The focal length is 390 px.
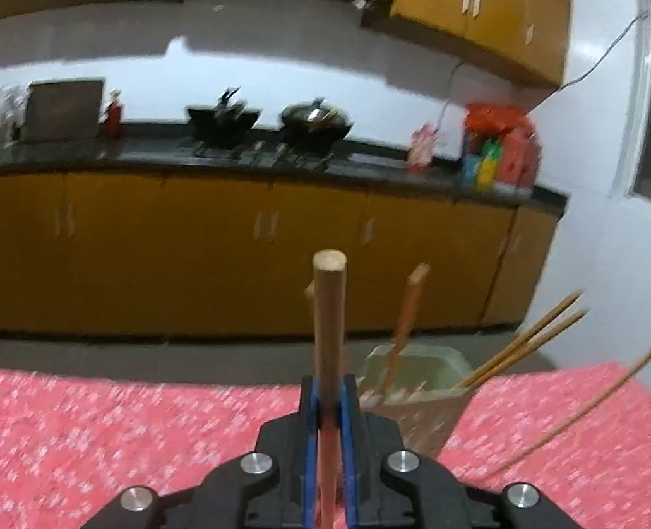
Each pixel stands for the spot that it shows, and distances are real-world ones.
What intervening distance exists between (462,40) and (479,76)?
0.504 meters

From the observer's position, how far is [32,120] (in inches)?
53.60

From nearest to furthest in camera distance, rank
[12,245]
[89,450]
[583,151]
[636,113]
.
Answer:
[89,450] < [12,245] < [636,113] < [583,151]

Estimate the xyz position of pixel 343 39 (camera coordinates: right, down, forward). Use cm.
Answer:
(9.0, -115.3, 174.3)

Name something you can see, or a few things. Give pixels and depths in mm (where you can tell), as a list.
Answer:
- wooden chopstick (330,323)
- beige utensil holder (417,401): 287 mm
- red flowered tablecloth (77,449): 311 mm

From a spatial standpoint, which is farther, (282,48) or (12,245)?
(282,48)

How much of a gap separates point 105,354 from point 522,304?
84.15 inches

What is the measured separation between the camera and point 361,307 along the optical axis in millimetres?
1691

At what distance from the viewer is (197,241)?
136.2 centimetres

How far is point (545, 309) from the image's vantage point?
192.9 cm

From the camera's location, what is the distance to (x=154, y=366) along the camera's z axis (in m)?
1.362

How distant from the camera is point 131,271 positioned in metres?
1.325

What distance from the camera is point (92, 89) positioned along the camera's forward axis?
4.752ft

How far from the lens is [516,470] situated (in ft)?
1.276

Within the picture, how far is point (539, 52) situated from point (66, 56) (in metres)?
2.415

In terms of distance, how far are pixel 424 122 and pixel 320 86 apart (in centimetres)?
62.6

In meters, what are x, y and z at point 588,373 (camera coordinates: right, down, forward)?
(0.538, 0.212, 0.635)
